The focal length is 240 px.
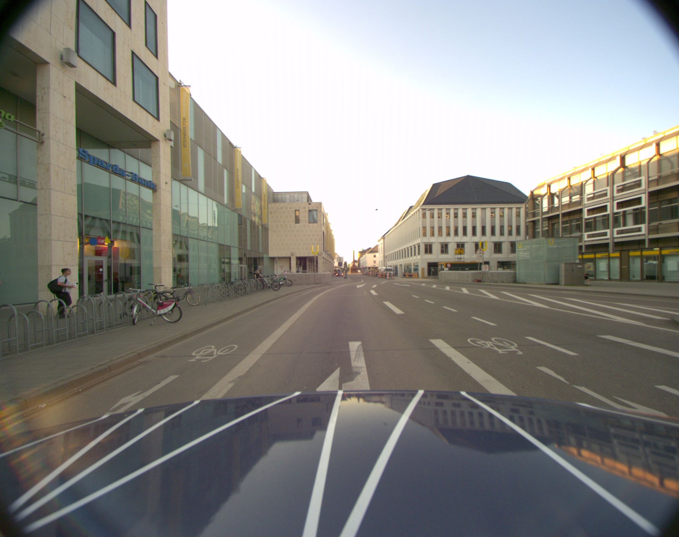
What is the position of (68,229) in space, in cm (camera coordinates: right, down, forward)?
(-1042, -160, 912)

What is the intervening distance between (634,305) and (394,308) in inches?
384

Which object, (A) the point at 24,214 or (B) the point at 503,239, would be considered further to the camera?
(B) the point at 503,239

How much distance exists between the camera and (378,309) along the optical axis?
9.58m

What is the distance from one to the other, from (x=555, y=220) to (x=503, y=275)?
45.7 ft

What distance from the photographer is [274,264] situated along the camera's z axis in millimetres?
46957

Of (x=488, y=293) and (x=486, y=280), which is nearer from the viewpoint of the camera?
(x=488, y=293)

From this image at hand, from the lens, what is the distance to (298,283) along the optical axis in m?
26.3

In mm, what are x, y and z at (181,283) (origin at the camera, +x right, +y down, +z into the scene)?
(-19035, 1460, 28509)

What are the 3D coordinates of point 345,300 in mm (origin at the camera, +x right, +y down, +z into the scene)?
(247, 1541, 12518)

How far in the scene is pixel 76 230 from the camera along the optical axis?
368 inches

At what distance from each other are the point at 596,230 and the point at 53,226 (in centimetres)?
4166

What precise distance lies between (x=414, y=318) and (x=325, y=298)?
22.5ft

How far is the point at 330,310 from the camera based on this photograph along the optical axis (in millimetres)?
9541

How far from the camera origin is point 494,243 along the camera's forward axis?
142 feet

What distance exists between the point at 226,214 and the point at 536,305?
29052 mm

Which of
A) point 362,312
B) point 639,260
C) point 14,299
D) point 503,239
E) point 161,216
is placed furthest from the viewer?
point 503,239

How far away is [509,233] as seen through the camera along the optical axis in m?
43.2

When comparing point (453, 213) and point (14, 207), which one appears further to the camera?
point (453, 213)

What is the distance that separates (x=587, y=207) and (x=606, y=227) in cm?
301

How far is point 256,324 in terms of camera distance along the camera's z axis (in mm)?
7566

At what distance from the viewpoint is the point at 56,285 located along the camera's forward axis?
799cm

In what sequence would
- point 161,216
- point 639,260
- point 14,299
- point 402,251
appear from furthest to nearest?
point 402,251 → point 639,260 → point 161,216 → point 14,299
